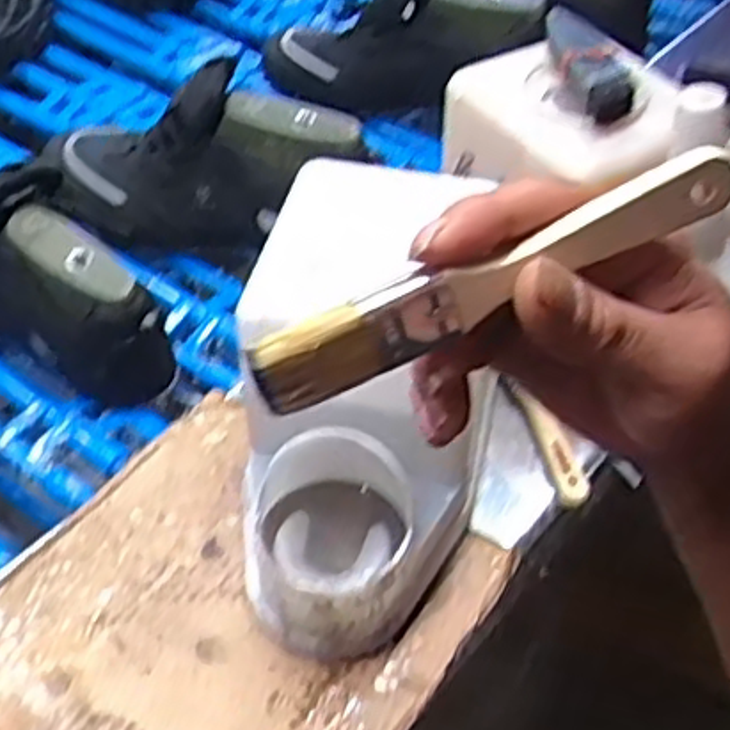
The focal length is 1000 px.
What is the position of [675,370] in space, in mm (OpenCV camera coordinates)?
(96, 2, 307)

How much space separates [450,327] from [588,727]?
1.21 metres

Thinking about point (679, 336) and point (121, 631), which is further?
point (121, 631)

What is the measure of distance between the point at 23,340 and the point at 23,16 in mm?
559

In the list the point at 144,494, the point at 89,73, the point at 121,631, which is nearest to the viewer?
the point at 121,631

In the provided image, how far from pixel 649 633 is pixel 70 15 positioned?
1.06 m

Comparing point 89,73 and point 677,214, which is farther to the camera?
point 89,73

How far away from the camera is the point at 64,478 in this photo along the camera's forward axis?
68.7 cm

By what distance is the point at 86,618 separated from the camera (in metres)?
0.57

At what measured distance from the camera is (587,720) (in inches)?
53.64

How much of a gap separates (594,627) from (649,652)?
8.0cm

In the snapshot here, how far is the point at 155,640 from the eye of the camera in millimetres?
562

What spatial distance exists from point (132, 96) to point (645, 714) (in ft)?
3.35

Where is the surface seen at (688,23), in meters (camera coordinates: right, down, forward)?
(0.386, -0.407, 1.197)

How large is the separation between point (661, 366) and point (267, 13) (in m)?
0.99

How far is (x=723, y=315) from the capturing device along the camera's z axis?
0.32 metres

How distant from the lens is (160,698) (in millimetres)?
540

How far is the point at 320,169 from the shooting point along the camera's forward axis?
0.63 meters

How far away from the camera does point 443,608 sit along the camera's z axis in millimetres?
573

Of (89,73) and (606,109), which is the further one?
(89,73)

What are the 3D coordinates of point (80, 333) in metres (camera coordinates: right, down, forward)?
(-0.201, -0.023, 0.717)

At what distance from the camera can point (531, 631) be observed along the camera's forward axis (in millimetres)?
1348

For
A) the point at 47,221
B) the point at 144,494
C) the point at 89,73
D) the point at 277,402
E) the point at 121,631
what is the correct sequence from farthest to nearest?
the point at 89,73
the point at 47,221
the point at 144,494
the point at 121,631
the point at 277,402
